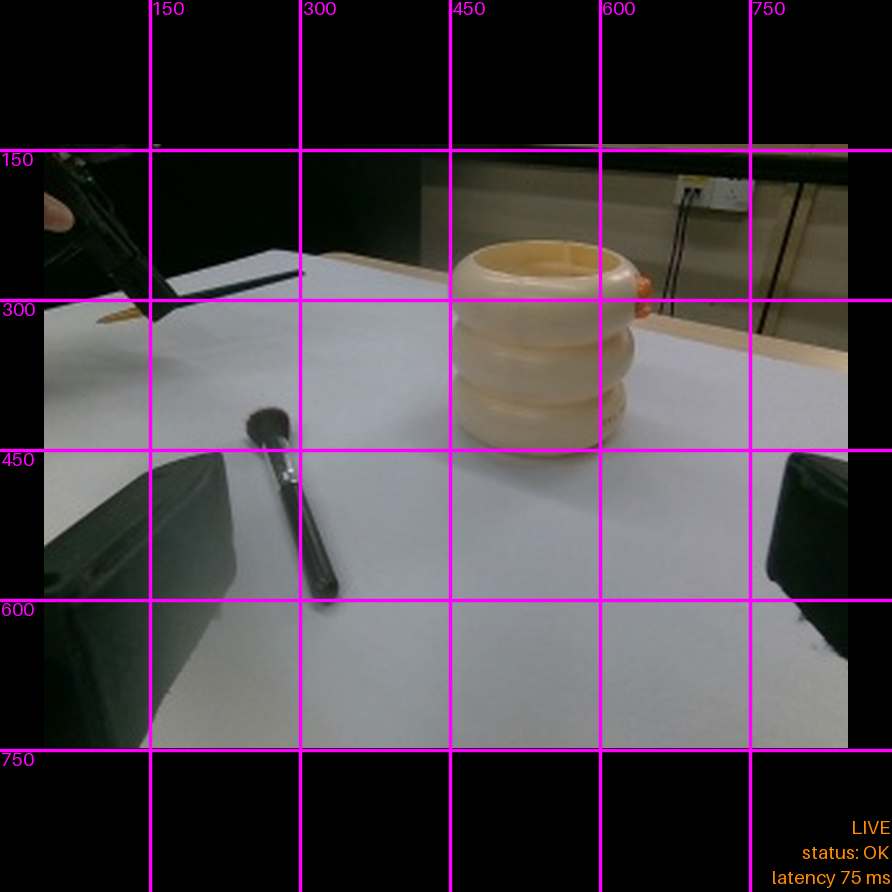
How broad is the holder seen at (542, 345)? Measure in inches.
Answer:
~3.8 inches.
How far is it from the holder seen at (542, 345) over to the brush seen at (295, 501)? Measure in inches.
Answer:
~5.5 inches.
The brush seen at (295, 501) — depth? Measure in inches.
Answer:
~10.5 inches.
